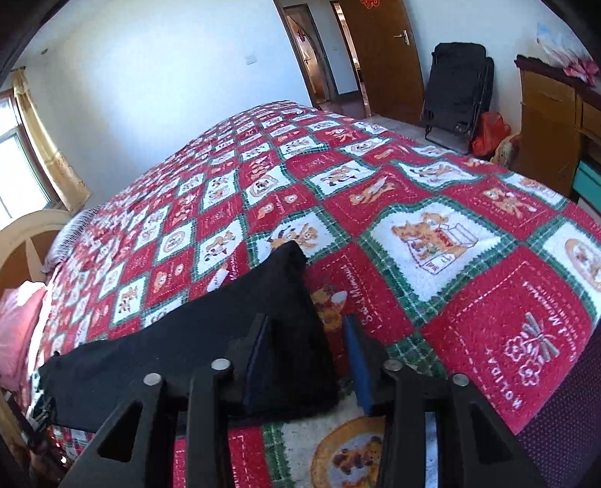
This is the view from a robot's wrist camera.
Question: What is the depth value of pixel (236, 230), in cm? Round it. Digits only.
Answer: 32

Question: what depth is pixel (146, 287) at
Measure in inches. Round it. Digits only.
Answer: 12

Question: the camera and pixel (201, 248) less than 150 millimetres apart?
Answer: No

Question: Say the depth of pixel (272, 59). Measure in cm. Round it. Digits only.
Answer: 181

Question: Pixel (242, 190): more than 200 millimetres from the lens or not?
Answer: Yes

